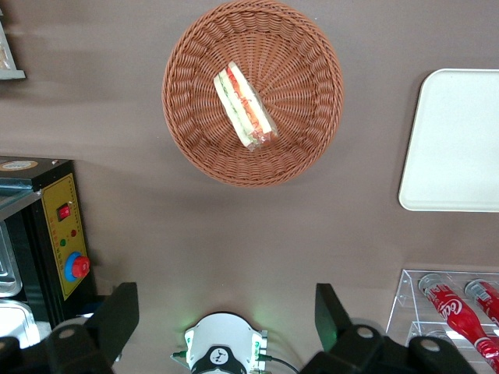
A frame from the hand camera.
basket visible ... True.
